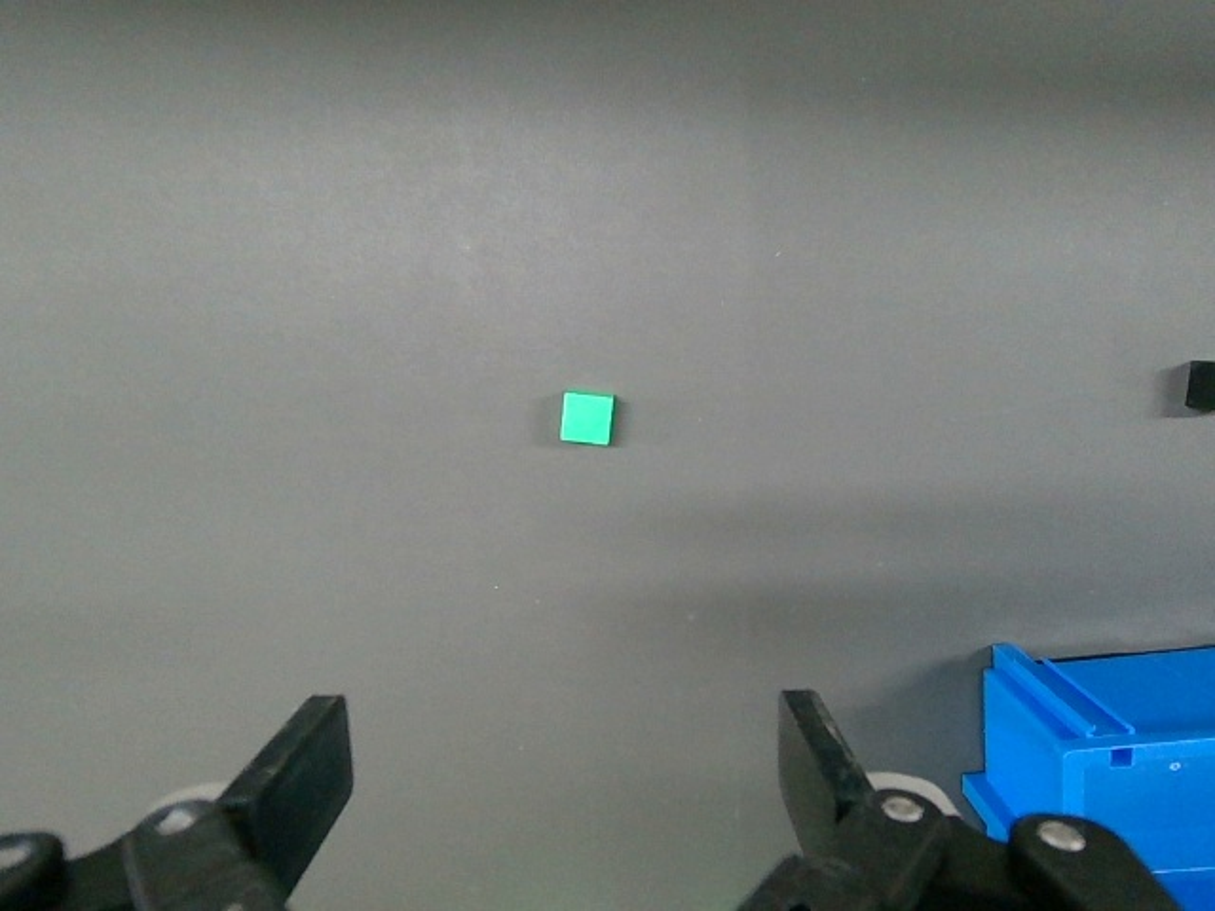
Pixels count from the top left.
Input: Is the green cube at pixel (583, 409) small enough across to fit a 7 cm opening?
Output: Yep.
